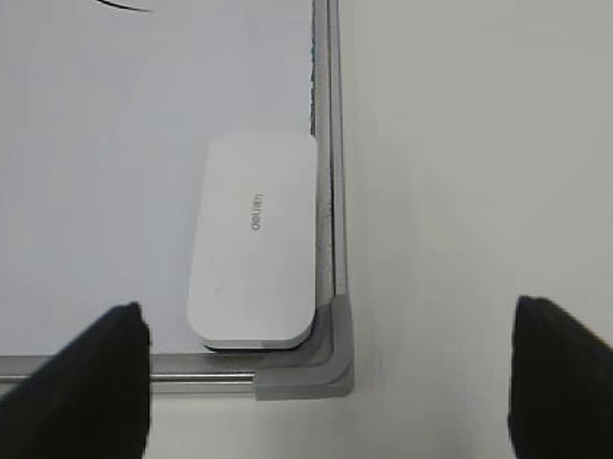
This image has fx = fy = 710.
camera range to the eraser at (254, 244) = 375 mm
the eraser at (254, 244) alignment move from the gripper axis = 34 mm to the left, 103 mm down
